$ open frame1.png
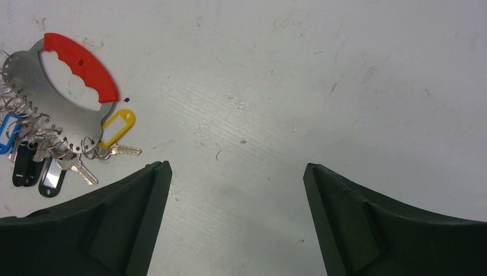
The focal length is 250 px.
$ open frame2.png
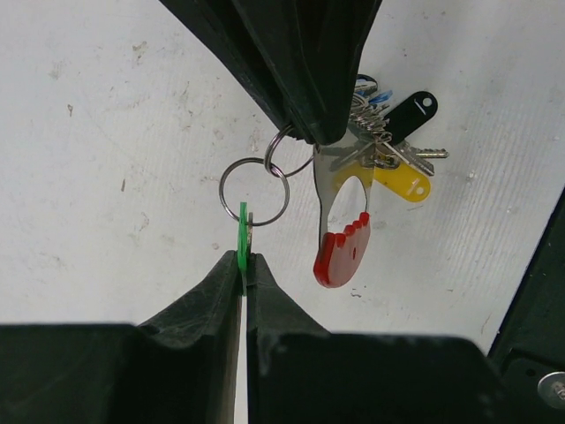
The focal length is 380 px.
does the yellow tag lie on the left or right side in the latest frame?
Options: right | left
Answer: right
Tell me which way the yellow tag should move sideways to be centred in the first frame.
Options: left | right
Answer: right
